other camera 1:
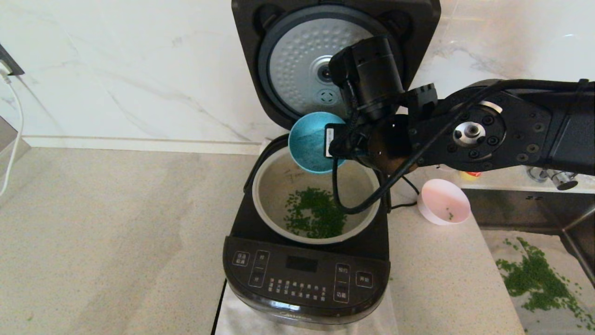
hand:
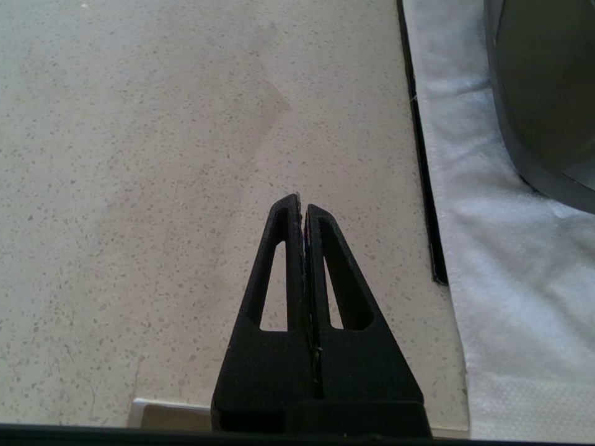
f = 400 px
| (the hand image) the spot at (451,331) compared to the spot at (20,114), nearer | spot at (451,331) |
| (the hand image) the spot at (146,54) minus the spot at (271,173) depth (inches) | 2.3 |
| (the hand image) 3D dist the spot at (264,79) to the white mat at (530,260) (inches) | 10.6 |
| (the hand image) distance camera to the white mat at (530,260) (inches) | 12.3 |
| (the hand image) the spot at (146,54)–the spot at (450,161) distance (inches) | 11.7 |
